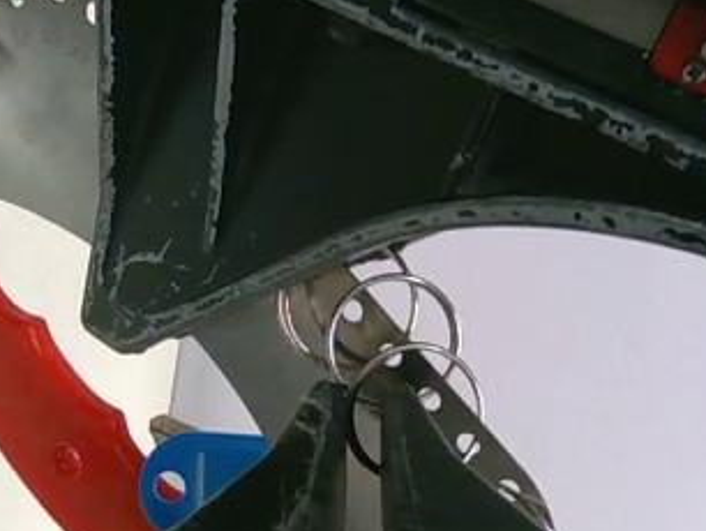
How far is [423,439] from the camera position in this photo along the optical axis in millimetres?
113

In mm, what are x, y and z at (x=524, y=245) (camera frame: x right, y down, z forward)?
(152, -17, 792)

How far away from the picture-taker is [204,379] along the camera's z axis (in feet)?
2.714

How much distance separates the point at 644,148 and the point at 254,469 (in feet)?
0.185

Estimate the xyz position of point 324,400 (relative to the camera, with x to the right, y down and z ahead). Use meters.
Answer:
(-0.004, 0.020, 0.130)

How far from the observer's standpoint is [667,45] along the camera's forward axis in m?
0.093

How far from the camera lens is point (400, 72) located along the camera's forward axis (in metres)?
0.122

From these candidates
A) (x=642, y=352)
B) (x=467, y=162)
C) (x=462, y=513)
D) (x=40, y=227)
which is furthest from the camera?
(x=642, y=352)

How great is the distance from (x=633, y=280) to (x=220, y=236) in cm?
66.1

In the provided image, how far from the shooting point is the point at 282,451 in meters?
0.108

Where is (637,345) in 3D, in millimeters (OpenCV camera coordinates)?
(236, 66, 735)

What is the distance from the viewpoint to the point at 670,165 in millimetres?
99

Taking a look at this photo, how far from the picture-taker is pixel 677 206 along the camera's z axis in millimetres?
100

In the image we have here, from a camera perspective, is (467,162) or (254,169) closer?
(467,162)

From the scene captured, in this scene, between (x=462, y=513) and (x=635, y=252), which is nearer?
(x=462, y=513)

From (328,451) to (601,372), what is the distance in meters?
0.663

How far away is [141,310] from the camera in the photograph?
15.9 cm

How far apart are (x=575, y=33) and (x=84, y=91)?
0.103m

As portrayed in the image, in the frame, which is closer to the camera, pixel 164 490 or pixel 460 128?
pixel 460 128

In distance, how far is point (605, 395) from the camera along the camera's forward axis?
729 millimetres

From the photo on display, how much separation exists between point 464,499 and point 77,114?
0.374 feet

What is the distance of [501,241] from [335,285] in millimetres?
664

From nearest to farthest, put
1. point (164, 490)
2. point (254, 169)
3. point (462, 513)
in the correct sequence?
point (462, 513) < point (254, 169) < point (164, 490)
